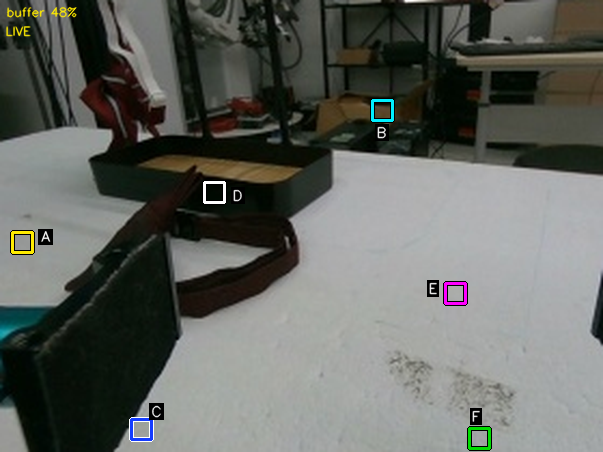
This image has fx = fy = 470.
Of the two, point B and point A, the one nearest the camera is point A.
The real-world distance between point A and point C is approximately 221 mm.
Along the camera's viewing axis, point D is 348 mm out.
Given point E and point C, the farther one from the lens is point E.
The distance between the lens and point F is 154 mm.
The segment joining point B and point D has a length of 2319 mm.
